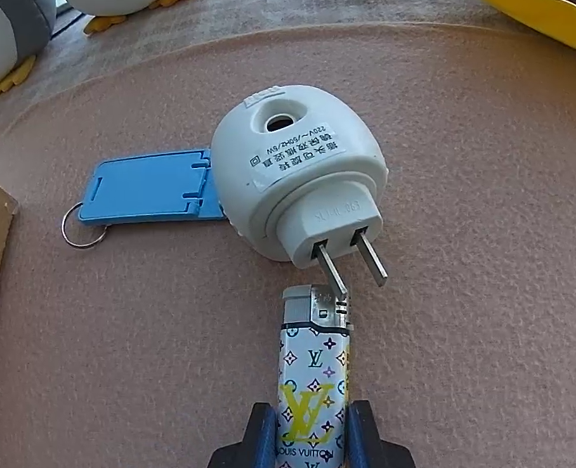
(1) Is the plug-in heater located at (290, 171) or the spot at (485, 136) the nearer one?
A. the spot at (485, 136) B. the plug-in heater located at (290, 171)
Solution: B. the plug-in heater located at (290, 171)
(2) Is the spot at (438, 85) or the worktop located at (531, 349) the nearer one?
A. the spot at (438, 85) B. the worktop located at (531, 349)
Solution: B. the worktop located at (531, 349)
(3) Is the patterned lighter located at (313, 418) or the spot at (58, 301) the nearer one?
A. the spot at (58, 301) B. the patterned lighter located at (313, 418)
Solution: B. the patterned lighter located at (313, 418)
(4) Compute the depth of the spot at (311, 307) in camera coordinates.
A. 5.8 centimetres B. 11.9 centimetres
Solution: B. 11.9 centimetres
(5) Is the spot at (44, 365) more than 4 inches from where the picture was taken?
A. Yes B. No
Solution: A. Yes
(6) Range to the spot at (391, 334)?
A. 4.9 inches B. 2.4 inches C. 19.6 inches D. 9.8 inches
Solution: A. 4.9 inches
